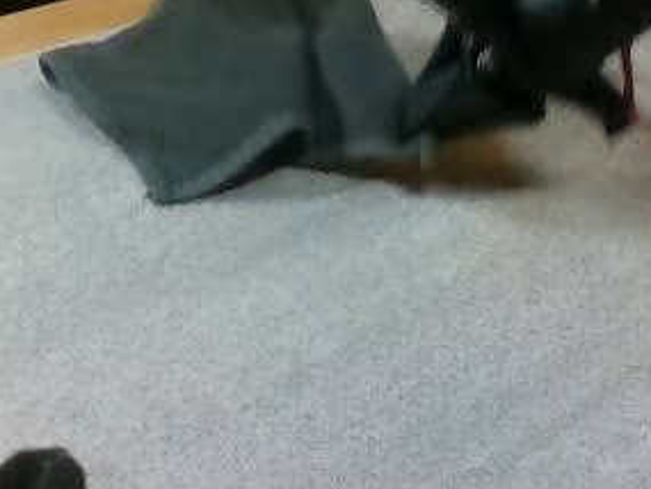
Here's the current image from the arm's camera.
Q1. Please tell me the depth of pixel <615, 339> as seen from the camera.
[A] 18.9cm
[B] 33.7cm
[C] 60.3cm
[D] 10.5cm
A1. C

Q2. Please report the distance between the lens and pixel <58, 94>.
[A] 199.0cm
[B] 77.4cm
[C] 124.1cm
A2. B

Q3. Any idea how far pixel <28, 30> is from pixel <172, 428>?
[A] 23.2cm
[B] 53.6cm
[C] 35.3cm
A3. C

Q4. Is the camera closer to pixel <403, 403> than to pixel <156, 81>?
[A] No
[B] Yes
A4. B

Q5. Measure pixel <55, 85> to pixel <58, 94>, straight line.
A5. 0.7cm.

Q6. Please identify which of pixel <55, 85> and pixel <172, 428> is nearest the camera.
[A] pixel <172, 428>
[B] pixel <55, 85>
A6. A

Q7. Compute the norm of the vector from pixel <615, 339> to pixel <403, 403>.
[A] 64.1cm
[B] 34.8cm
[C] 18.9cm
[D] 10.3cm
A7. D

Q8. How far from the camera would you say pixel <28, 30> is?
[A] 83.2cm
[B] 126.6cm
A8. A

